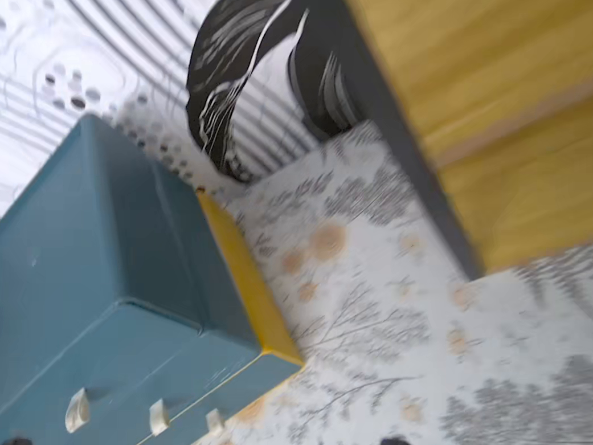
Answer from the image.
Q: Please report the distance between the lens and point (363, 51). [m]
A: 0.144
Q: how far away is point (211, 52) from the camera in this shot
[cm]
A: 38.4
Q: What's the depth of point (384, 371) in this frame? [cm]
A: 34.4
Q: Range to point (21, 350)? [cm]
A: 23.7
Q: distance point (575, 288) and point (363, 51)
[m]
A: 0.257
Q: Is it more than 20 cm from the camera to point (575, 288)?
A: yes
